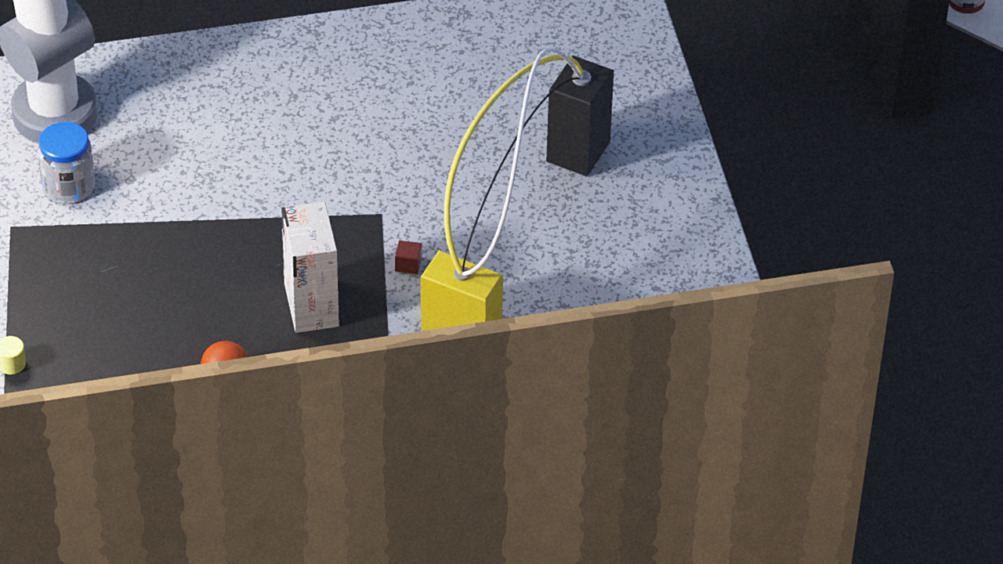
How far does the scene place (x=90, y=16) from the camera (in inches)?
262.76

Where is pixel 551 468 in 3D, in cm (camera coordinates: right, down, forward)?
(6.3, 23.6, 461.9)

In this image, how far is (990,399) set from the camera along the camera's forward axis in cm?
611.1

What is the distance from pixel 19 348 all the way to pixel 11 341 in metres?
0.017

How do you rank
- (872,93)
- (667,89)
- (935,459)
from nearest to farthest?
(667,89)
(935,459)
(872,93)

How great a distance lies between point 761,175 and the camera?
21.130ft

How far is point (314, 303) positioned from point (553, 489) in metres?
0.560

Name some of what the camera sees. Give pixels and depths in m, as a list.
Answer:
- jar [66, 162]: 5.171 m
- cylinder [12, 355]: 4.998 m

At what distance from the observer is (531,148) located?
5.324 meters

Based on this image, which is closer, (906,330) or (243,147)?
(243,147)

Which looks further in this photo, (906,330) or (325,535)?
(906,330)

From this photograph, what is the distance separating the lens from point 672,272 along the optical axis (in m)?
5.169

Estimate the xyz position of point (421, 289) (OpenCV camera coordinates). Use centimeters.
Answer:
(-11.0, 1.0, 502.5)

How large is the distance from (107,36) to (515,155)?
191.7 centimetres

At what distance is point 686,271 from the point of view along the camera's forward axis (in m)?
5.171

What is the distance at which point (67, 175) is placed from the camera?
518.7cm

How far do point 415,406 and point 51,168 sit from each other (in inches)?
37.20

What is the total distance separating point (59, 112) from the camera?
529.8cm
